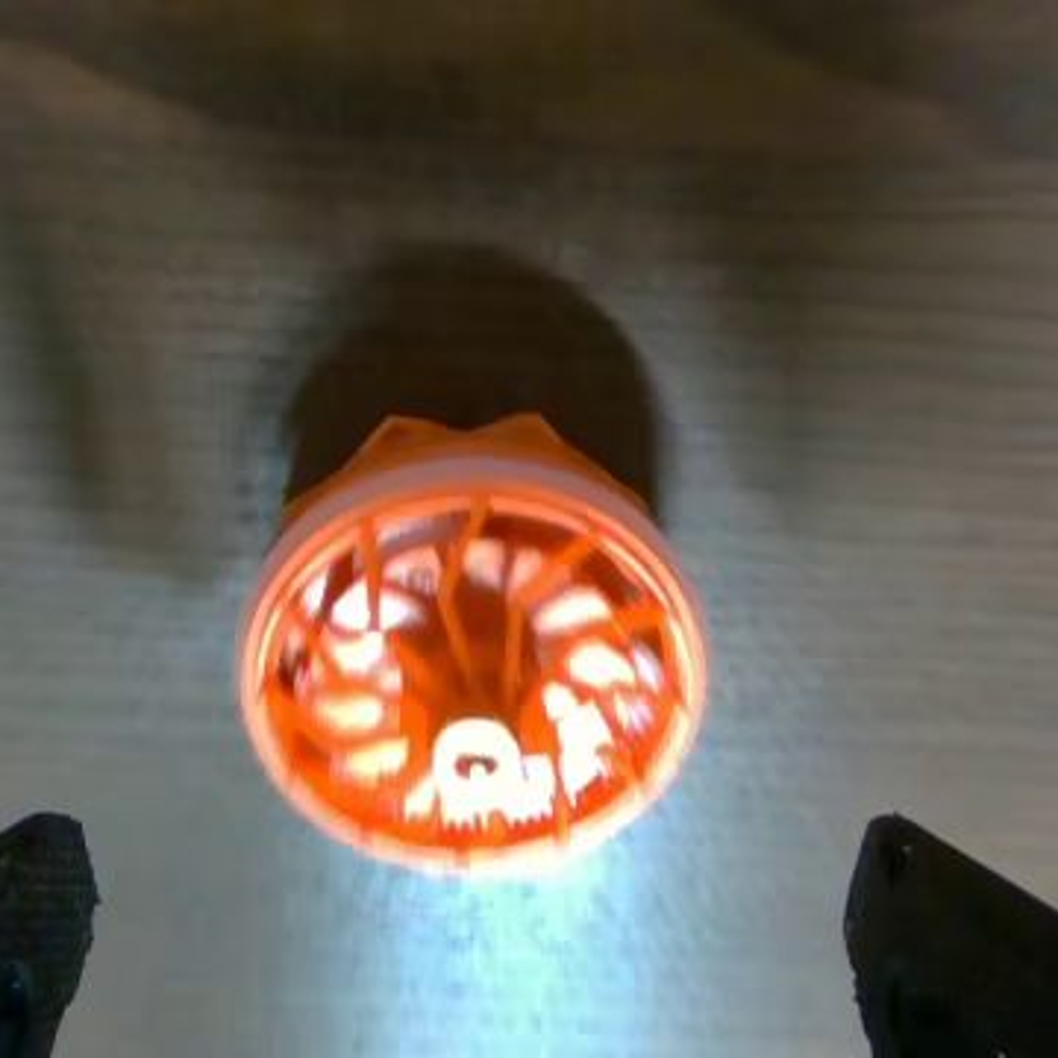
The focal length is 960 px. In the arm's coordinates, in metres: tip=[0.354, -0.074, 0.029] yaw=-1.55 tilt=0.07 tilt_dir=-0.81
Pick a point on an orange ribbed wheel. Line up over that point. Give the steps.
Orange ribbed wheel: at (477, 650)
Where the gripper would land: (439, 794)
Gap right in the picture ≈ 0.003 m
Gap up in the picture ≈ 0.018 m
Picture right, in the arm's axes = (cos(yaw), sin(yaw)) = (cos(-1.55), sin(-1.55)) = (0.021, -1.000)
Picture up, in the arm's axes = (-sin(yaw), cos(yaw)) = (1.000, 0.021)
Move = gap right * picture right + gap up * picture up = 0.003 * (0.021, -1.000) + 0.018 * (1.000, 0.021) = (0.018, -0.003) m
Target = tip + move = (0.354, -0.074) + (0.018, -0.003) = (0.372, -0.077) m
Distance to move = sqrt(0.018^2 + (-0.003)^2) = 0.018 m
Already lined up (within 0.02 m)? 0.018 < 0.02, so yes
